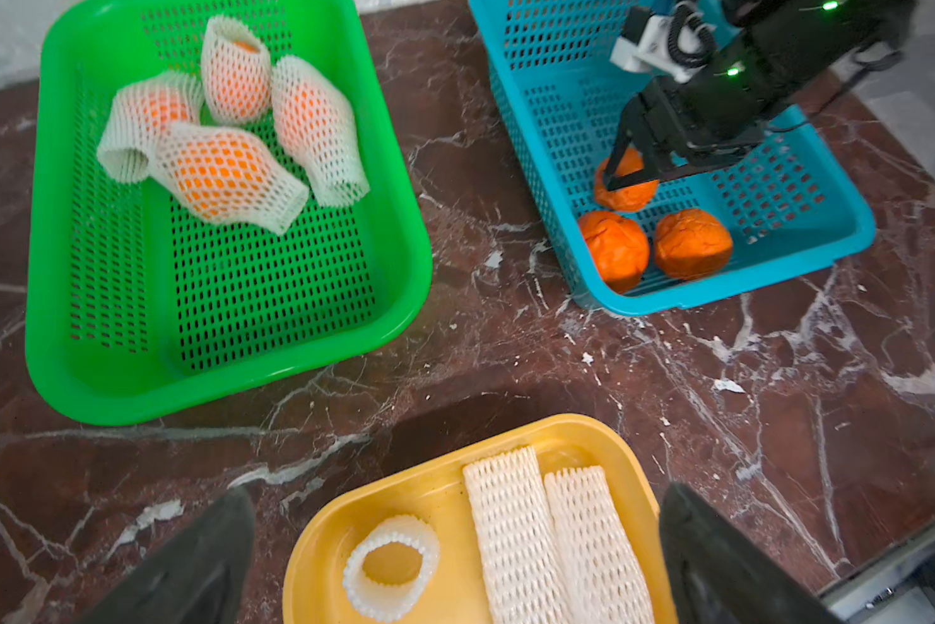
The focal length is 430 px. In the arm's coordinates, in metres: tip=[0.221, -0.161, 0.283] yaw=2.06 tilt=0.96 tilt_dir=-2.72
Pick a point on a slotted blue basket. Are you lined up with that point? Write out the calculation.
Slotted blue basket: at (702, 294)
Where the gripper would land, going straight down: (421, 508)
Gap right in the picture: about 0.198 m
Gap up in the picture: about 0.128 m
Picture right, in the arm's axes = (cos(yaw), sin(yaw)) = (cos(2.06), sin(2.06)) = (-0.470, 0.883)
Picture up, in the arm's axes = (-sin(yaw), cos(yaw)) = (-0.883, -0.470)
Move = gap right * picture right + gap up * picture up = 0.198 * (-0.470, 0.883) + 0.128 * (-0.883, -0.470) = (-0.206, 0.115) m
Target = tip + move = (0.221, -0.161) + (-0.206, 0.115) = (0.015, -0.046) m
Length of the move = sqrt((-0.206)^2 + 0.115^2) = 0.236 m
Lined up (within 0.02 m)? 0.236 >= 0.02, so no
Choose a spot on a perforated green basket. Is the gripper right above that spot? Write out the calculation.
Perforated green basket: at (52, 283)
Where the gripper would land, going straight down: (421, 508)
Gap right in the picture: about -0.252 m
Gap up in the picture: about 0.126 m
Picture right, in the arm's axes = (cos(yaw), sin(yaw)) = (cos(2.06), sin(2.06)) = (-0.470, 0.883)
Picture up, in the arm's axes = (-sin(yaw), cos(yaw)) = (-0.883, -0.470)
Move = gap right * picture right + gap up * picture up = -0.252 * (-0.470, 0.883) + 0.126 * (-0.883, -0.470) = (0.007, -0.282) m
Target = tip + move = (0.221, -0.161) + (0.007, -0.282) = (0.228, -0.443) m
Length of the move = sqrt(0.007^2 + (-0.282)^2) = 0.282 m
Lined up (within 0.02 m)? 0.282 >= 0.02, so no
